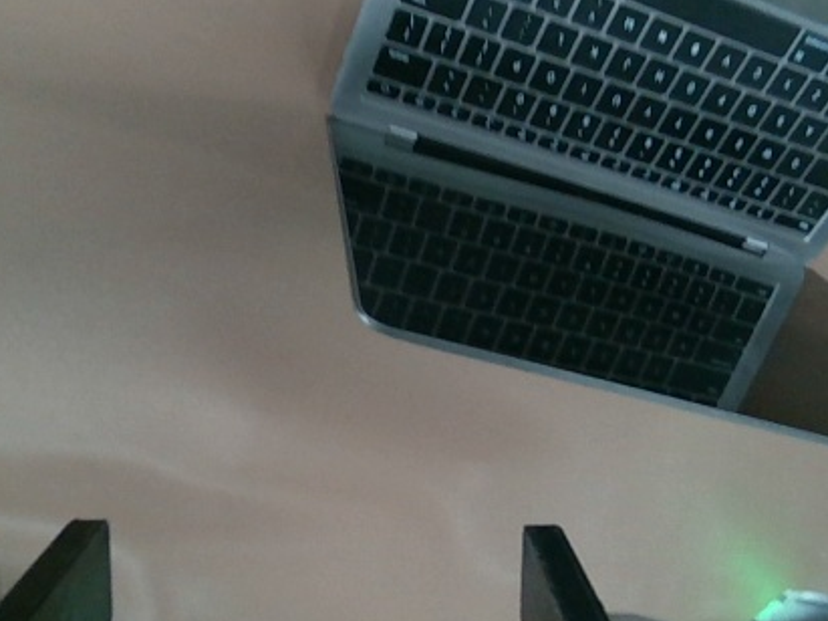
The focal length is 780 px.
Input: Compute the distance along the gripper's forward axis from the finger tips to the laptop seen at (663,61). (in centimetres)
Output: 23.5cm
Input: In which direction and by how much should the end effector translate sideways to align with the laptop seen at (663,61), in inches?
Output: 6.2in to the right
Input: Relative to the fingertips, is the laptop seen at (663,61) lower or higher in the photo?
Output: higher
